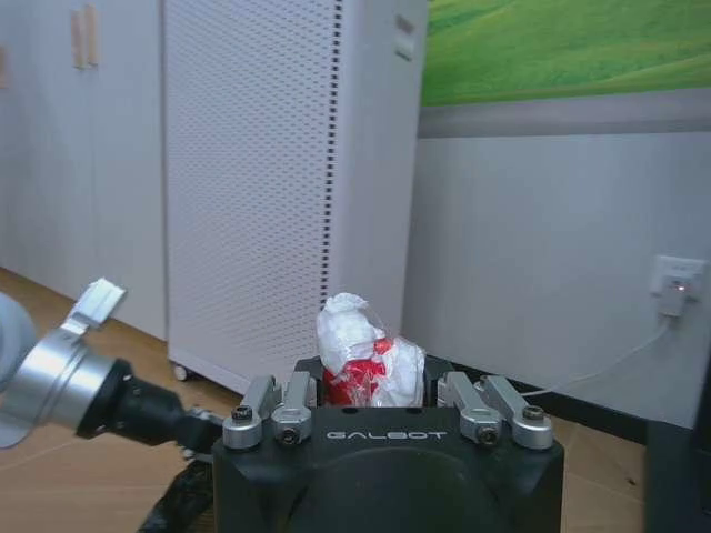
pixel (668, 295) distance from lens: 90.0 centimeters
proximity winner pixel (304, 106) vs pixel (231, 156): pixel (304, 106)
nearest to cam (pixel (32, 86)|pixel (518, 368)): pixel (518, 368)
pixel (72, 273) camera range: 158.0 centimeters
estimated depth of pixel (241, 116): 89.1 centimeters
